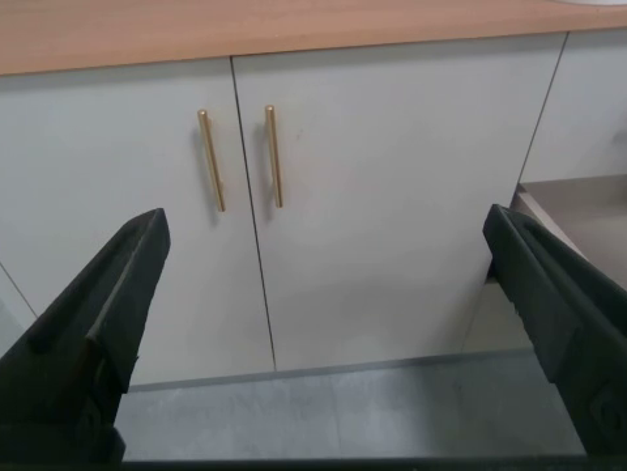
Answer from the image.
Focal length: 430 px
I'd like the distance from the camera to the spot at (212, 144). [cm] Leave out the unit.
52.4

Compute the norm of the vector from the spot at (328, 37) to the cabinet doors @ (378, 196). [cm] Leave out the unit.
24.5

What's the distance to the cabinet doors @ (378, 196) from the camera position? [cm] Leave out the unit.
64.4

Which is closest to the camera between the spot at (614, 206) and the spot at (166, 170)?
spot at (166, 170)

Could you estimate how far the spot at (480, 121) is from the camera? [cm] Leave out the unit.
58.5

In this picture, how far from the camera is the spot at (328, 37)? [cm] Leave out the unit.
47.9

